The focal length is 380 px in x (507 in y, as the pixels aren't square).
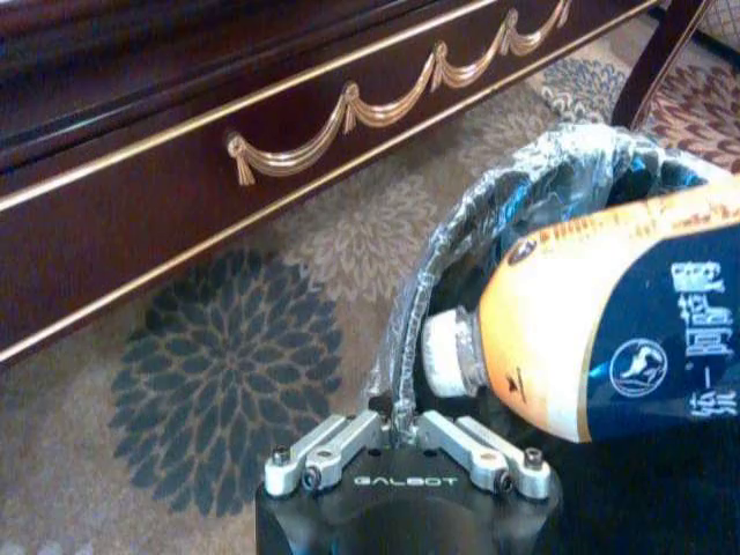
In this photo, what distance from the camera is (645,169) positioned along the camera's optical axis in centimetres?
19.9

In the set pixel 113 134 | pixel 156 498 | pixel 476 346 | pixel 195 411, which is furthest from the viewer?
pixel 195 411

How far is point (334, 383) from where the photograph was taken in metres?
0.64

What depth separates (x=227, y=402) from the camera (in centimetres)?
61.6

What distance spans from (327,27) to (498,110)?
2.658 feet

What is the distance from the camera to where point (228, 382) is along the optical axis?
2.071 feet

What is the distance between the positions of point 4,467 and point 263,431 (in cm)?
37.6

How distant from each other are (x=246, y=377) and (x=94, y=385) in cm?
24.9

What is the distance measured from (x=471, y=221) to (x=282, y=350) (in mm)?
531

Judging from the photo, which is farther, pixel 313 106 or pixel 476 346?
pixel 313 106

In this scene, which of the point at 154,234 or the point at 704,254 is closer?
the point at 704,254

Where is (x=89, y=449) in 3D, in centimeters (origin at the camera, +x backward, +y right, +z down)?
(-57.3, -44.1, 19.7)

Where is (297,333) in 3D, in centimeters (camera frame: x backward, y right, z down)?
(-67.9, -14.0, 7.4)

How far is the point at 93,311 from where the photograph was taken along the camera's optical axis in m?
0.32

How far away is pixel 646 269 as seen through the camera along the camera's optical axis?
5.71 inches

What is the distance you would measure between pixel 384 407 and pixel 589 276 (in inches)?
3.78

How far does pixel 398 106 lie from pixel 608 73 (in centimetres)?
103.9

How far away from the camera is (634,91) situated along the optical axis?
0.91m

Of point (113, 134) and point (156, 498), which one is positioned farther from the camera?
point (156, 498)

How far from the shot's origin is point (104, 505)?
0.54 meters

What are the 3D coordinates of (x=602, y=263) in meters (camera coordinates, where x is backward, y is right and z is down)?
(-0.153, 0.093, -0.005)

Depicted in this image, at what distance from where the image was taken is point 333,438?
0.14 meters

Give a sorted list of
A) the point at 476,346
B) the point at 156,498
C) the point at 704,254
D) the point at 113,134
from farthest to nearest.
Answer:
the point at 156,498
the point at 113,134
the point at 476,346
the point at 704,254
